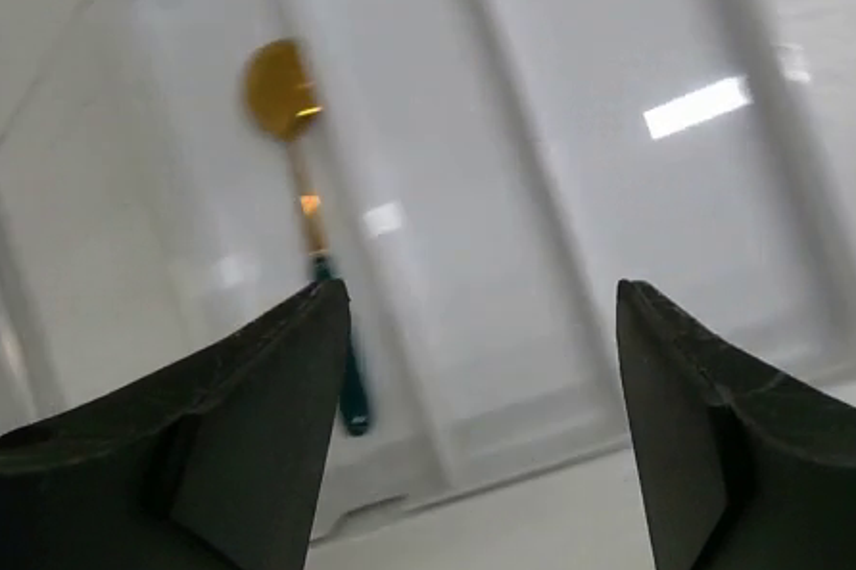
Along the approach direction, how far must the gripper still advance to reach the gold spoon?

174 mm

In this image, how far are the gripper's fingertips from the white tray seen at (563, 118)?

199 mm

sideways move needed to align with the gold spoon?

left: 96 mm

